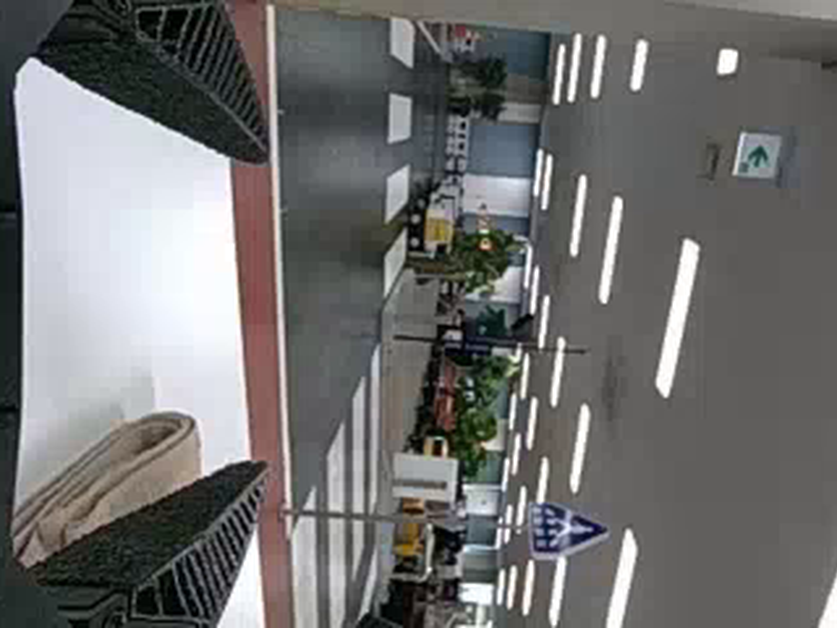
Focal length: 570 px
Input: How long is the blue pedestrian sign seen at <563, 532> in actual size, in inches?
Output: 19.5 in
